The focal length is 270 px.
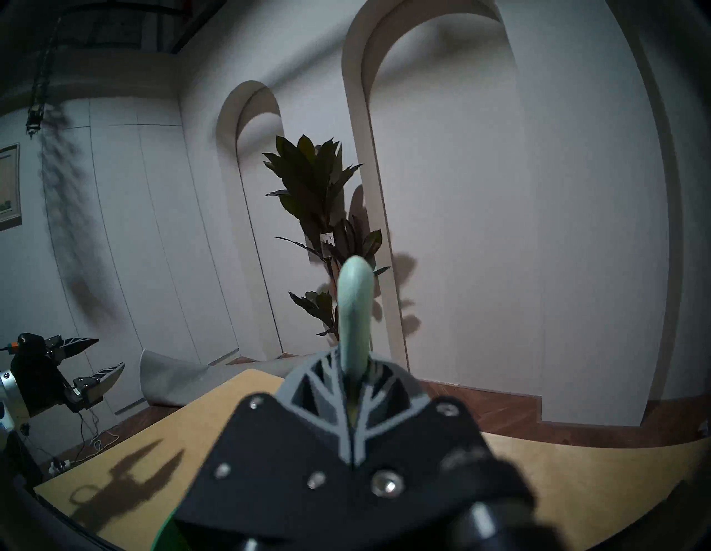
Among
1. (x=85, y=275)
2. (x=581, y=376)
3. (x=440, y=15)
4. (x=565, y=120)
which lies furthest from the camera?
(x=85, y=275)

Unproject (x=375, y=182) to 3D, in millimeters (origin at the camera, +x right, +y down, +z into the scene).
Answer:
(136, -532, 1516)

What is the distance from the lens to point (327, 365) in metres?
0.102

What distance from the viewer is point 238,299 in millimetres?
2400

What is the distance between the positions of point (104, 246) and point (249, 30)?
6.099 ft

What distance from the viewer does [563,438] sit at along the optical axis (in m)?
0.999

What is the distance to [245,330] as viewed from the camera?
2.484 metres

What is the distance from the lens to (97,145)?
163.6 centimetres

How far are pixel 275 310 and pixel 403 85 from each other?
1.966 m

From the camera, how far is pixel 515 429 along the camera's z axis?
1.142 metres

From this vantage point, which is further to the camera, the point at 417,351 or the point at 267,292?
the point at 267,292

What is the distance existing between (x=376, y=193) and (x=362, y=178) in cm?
14.8

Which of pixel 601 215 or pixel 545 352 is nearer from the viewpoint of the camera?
pixel 601 215

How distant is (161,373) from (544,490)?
244.6 centimetres

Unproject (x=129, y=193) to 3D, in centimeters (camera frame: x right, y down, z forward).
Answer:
(-174.8, -65.0, 187.4)

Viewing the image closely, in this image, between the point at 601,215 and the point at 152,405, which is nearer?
the point at 601,215

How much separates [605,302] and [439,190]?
2.955 ft

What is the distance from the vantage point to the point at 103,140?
1.670 m

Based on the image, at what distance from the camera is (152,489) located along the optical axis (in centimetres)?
32.3

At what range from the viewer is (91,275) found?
1658 millimetres

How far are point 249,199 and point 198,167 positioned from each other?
56.6 centimetres

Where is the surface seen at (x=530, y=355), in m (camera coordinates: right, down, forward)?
(0.924, 0.413, 1.308)

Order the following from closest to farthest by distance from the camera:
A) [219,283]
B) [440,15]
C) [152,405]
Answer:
[440,15] < [152,405] < [219,283]
